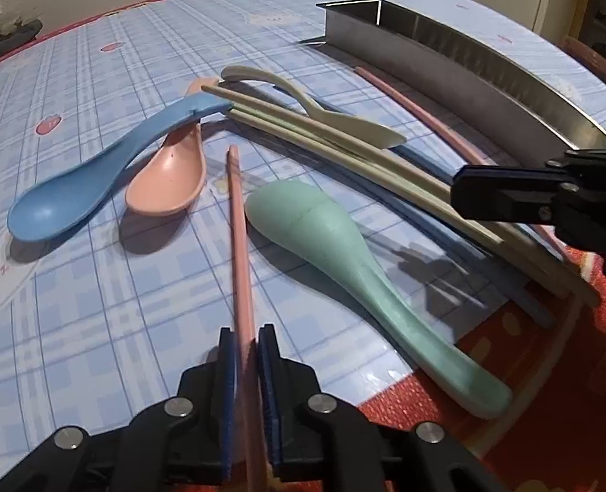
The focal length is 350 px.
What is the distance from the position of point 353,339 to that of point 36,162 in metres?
0.23

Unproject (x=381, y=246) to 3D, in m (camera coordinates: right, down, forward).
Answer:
(0.037, 0.000, 0.161)

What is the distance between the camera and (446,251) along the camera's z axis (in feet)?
0.53

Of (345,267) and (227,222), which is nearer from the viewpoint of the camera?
(345,267)

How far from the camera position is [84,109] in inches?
8.83

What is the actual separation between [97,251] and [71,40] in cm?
40.7

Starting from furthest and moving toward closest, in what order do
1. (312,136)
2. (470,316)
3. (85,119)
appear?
(85,119), (312,136), (470,316)

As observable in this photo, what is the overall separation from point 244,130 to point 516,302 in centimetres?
18.2

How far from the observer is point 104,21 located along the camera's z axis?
0.38 meters

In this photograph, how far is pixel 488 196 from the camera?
123mm

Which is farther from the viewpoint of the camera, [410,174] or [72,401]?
[410,174]

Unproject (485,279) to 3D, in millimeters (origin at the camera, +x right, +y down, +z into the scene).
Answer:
(90, 15, 155)

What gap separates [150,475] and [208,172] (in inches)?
6.21

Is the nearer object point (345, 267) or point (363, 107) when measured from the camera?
point (345, 267)

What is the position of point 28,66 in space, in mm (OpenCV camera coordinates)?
(-338, -240, 302)

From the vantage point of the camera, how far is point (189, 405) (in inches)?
2.95

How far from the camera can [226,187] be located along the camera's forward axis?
0.580 ft

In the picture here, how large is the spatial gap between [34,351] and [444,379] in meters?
0.17

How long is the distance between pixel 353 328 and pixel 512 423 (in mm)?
84

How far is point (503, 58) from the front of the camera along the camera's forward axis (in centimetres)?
24.3

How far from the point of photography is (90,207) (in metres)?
0.15

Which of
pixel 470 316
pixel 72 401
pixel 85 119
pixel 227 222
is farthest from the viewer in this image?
pixel 85 119

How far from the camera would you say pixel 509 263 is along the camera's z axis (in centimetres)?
16.1
